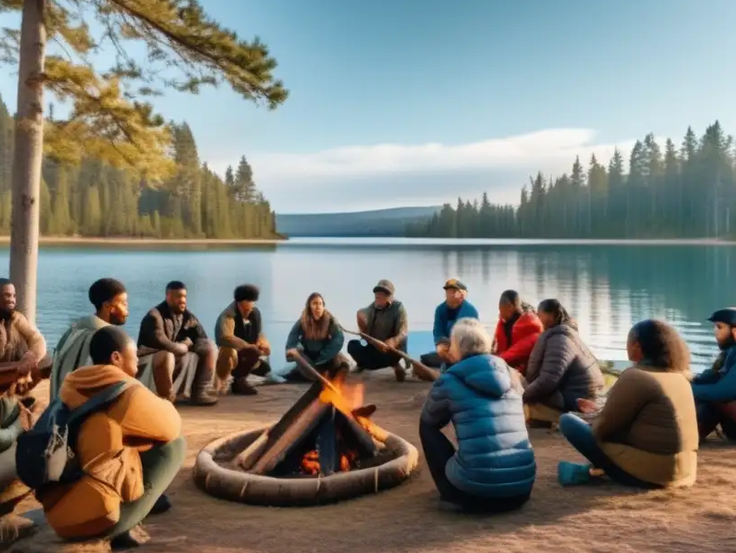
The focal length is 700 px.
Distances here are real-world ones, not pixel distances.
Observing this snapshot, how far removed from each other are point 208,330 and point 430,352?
51.4 feet

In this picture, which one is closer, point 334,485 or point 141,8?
point 334,485

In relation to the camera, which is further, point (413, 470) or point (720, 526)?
point (413, 470)

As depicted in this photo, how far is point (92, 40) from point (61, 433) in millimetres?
9538

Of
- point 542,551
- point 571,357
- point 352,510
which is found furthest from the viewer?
point 571,357

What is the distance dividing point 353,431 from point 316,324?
3.97 metres

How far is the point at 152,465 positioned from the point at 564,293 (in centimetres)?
3690

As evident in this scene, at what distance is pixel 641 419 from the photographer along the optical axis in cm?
526

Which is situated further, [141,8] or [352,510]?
[141,8]

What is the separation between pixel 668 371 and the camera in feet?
17.2

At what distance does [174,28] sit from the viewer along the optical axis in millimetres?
10713

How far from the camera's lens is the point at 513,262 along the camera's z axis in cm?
7473

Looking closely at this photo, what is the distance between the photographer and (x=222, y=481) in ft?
17.8

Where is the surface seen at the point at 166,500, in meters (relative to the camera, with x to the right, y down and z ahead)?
(-1.48, 1.65, 5.12)

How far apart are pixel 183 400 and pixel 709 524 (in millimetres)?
6656

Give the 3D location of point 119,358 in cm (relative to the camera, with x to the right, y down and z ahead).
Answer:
(-148, 49, 417)

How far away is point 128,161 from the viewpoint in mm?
11541

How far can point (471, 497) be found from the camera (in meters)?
4.96

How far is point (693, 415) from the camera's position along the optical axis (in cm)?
535

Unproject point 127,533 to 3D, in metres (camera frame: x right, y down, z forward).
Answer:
(-1.48, 1.58, 4.28)

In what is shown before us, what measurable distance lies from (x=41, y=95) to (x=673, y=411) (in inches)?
373

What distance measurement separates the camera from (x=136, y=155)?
37.5 feet

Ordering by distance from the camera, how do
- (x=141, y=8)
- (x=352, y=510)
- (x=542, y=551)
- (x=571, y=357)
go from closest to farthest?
(x=542, y=551) → (x=352, y=510) → (x=571, y=357) → (x=141, y=8)
